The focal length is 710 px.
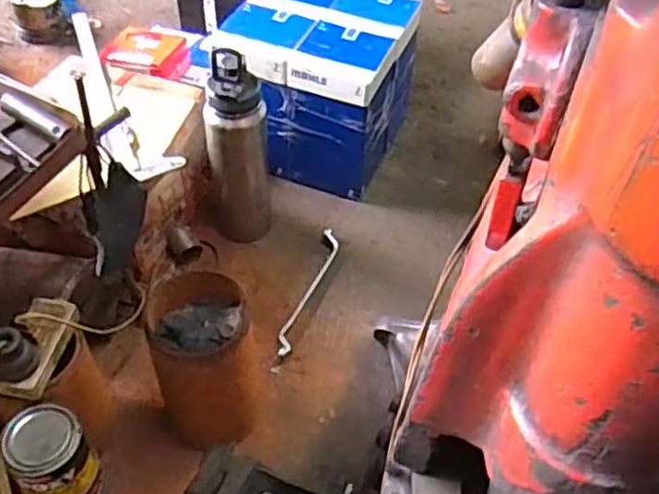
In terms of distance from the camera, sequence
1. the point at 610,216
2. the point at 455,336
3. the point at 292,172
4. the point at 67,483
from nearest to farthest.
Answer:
1. the point at 610,216
2. the point at 455,336
3. the point at 67,483
4. the point at 292,172

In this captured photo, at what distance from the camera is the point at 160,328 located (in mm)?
721

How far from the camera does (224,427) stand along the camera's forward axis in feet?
2.48

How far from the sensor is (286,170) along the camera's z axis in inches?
42.54

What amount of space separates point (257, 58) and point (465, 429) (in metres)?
0.68

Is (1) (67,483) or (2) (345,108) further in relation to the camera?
(2) (345,108)

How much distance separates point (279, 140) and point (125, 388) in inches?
16.22

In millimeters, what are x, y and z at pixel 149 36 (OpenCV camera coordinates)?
(-276, -324, 1081)

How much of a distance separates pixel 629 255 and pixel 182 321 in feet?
1.82

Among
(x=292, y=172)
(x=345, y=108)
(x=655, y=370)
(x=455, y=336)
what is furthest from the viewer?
(x=292, y=172)

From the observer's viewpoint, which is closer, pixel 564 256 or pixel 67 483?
pixel 564 256

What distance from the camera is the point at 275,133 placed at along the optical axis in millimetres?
1023

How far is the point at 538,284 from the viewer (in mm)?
309

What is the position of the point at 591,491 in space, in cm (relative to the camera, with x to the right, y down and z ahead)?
(12.6, 11.8, 34.2)

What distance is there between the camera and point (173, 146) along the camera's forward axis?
0.92 m

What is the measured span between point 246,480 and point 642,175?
1.810 feet

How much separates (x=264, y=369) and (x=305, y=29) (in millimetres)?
477

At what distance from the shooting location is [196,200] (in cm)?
103.5

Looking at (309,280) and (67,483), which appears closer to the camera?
(67,483)

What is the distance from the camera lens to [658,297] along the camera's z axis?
24.9 centimetres

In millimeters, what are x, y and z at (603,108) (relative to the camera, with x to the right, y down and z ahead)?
(100, -51, 256)

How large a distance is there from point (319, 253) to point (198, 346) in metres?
0.33

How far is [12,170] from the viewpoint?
54.1 centimetres
